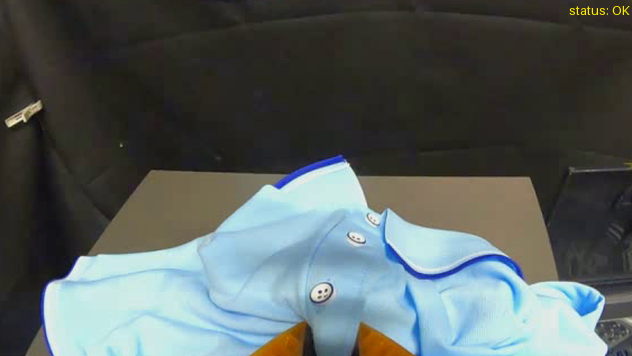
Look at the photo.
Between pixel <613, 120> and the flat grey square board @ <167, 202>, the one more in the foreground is the flat grey square board @ <167, 202>.
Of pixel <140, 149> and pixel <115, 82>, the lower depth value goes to pixel <115, 82>.
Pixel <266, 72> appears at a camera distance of 724 mm.
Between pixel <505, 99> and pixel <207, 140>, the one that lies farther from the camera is pixel <207, 140>.
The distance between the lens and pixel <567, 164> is 797 mm.
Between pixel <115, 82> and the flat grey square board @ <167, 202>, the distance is 618 mm.
